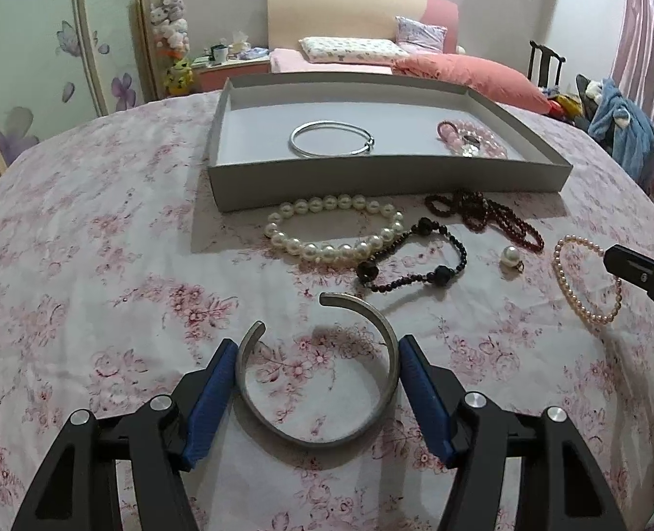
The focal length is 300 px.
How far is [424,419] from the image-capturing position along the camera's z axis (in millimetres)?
81

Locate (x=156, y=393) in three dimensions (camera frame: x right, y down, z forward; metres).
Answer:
(-0.075, 0.057, 0.109)

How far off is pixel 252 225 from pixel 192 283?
0.05 metres

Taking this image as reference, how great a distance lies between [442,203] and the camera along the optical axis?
204 mm

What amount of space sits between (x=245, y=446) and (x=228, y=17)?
91.76 inches

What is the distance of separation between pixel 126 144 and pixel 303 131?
19.5 centimetres

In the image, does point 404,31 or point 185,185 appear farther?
point 404,31

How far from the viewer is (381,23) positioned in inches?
64.21

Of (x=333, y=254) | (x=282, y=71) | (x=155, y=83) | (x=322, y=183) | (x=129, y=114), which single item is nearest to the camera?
(x=333, y=254)

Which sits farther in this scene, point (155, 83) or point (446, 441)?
point (155, 83)

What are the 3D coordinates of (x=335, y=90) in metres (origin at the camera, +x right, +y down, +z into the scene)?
(0.011, -0.209, 0.314)

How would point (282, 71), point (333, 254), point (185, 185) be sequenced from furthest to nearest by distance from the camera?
1. point (282, 71)
2. point (185, 185)
3. point (333, 254)

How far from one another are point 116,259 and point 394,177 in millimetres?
188

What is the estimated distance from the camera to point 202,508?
80 mm

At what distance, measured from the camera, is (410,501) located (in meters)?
0.09

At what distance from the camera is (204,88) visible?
5.171 ft

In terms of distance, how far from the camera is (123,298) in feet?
0.45

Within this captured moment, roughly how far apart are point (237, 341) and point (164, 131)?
10.33 inches

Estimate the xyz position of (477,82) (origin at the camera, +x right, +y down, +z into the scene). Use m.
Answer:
(0.655, -0.790, 0.997)

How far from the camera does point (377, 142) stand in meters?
0.25

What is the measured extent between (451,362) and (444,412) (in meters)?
0.06

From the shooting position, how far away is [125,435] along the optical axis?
5.7 cm

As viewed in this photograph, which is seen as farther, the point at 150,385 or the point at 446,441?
the point at 150,385
